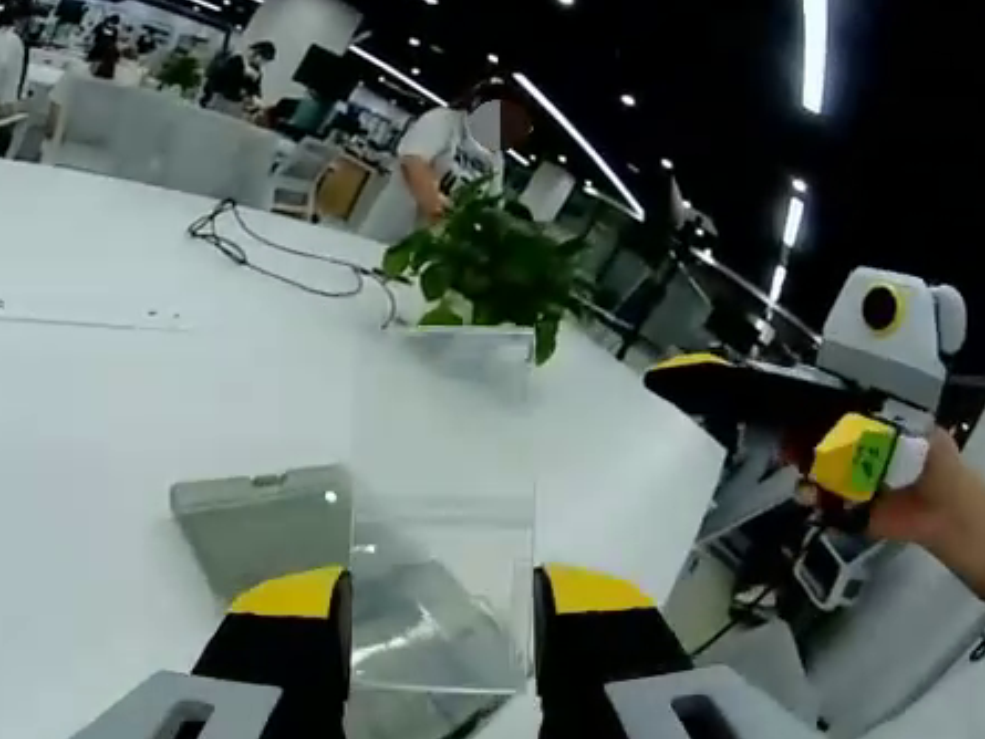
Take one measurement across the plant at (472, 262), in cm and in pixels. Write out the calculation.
Physical size ≈ 26.7 cm
Edge pixels: (421, 230), (560, 317)
Size in the image = sqrt((560 - 421)^2 + (317 - 230)^2) = 164 px
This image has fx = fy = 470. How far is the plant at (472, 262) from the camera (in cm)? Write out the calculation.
Depth = focal length * physical size / size in the image = 470 * 26.7 / 164 = 76.5 cm
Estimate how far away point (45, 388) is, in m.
0.30
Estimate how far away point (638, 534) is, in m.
0.62
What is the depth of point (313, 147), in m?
2.62
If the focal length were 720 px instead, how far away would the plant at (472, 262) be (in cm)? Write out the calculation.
Depth = focal length * physical size / size in the image = 720 * 26.7 / 164 = 117.2 cm
